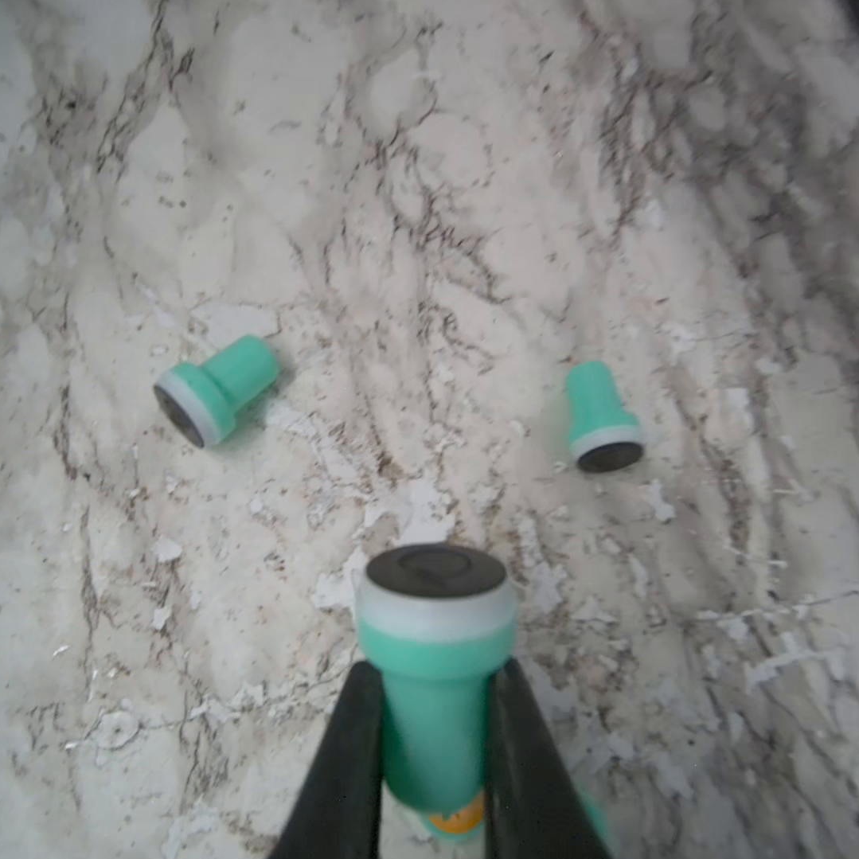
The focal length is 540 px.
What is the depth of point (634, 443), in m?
0.180
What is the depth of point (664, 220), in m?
0.248
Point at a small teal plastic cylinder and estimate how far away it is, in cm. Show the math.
Pixel: (435, 677)
Opposite edges: (435, 813), (436, 644)
Size in the image = √((436 - 435)² + (813 - 644)²) = 169 px
Physical size ≈ 2.5 cm
Distance from the camera = focal length · physical size / size in the image = 540 · 2.5 / 169 = 8.0 cm
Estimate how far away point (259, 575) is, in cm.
17.0
